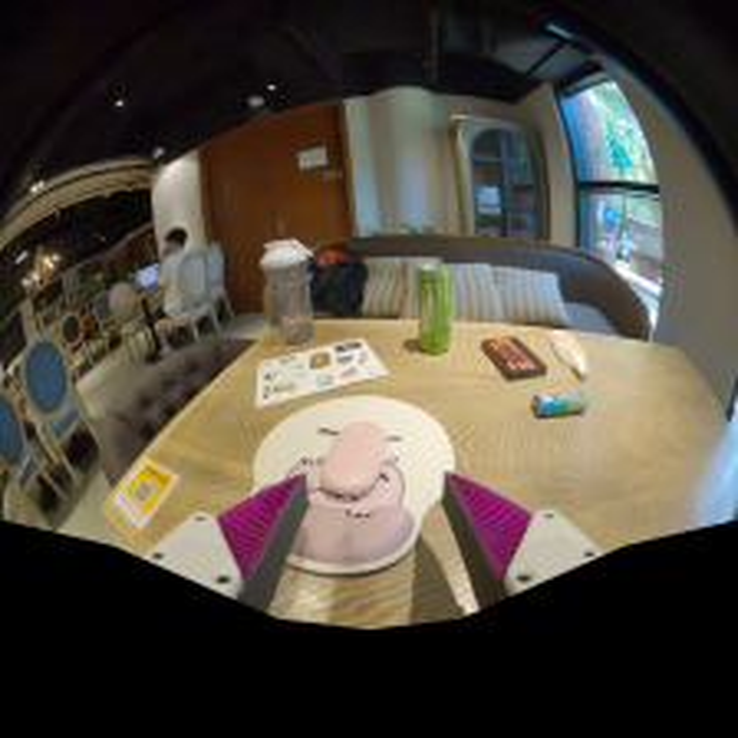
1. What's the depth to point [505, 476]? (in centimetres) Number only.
26.6
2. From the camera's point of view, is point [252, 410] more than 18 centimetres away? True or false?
True
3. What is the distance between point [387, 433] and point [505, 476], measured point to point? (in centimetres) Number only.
14.9
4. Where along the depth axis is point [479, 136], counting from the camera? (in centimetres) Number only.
177.7
